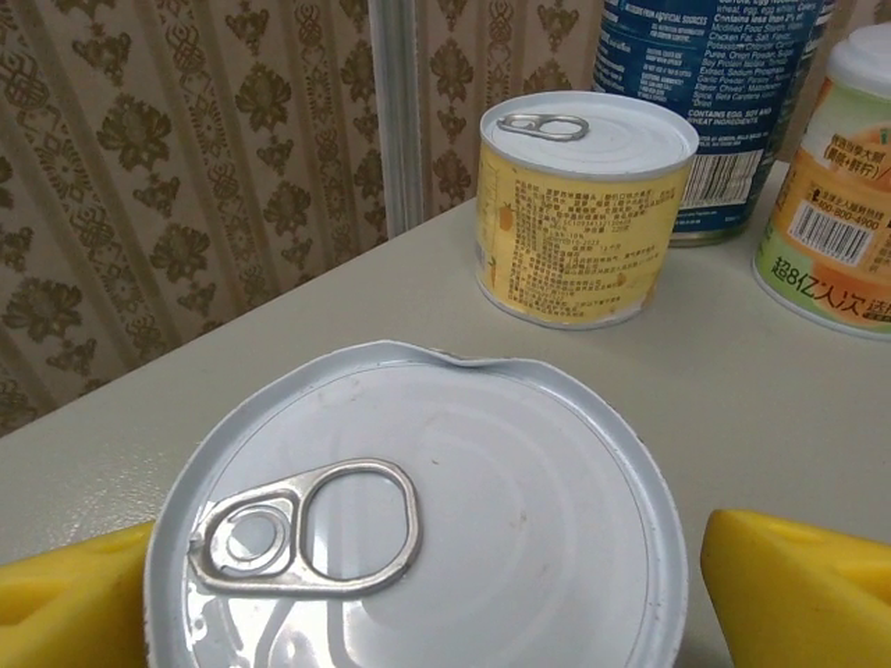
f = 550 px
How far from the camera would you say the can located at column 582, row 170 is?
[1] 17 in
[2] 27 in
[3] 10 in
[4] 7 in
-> [4]
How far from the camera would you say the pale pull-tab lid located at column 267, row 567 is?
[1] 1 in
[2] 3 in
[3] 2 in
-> [2]
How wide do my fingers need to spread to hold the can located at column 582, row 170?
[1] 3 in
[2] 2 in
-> [1]
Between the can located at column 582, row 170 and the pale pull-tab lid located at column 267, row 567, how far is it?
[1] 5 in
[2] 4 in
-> [1]
